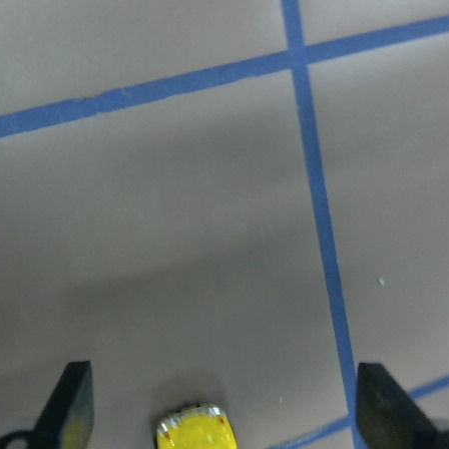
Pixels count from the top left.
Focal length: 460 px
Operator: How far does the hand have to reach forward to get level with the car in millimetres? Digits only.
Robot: 111
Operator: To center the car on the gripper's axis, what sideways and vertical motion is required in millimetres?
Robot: left: 5 / down: 86
